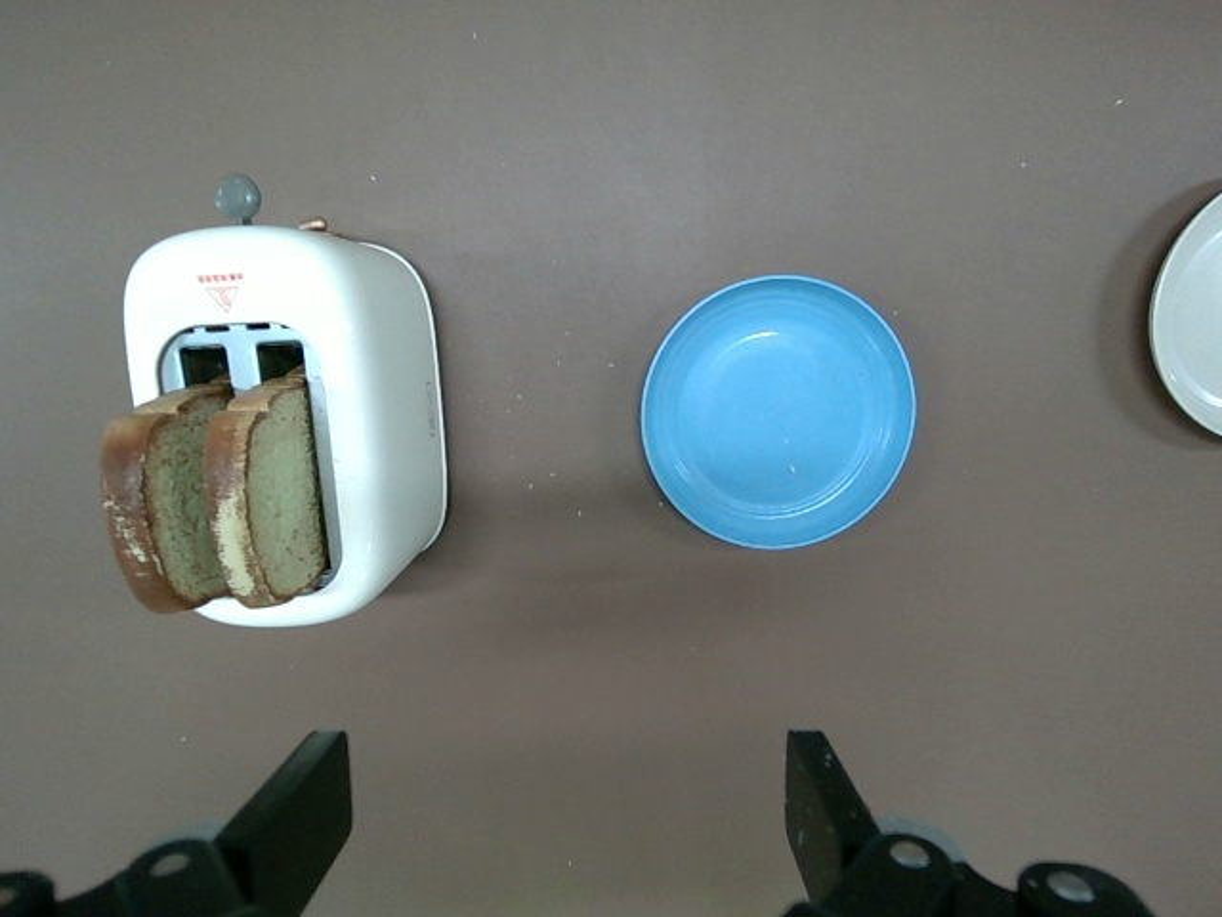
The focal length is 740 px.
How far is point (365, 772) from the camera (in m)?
0.61
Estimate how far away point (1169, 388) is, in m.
0.53
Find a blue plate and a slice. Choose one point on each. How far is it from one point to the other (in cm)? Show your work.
Blue plate: at (778, 405), depth ≈ 54.9 cm
Slice: at (155, 501), depth ≈ 33.7 cm
Difference in the image plane ≈ 33.7 cm
Depth difference = 54.9 - 33.7 = 21.2 cm
Straight-line distance = sqrt(difference in the image plane^2 + depth difference^2) = sqrt(33.7^2 + 21.2^2) = 39.8 cm
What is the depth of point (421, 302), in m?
0.51
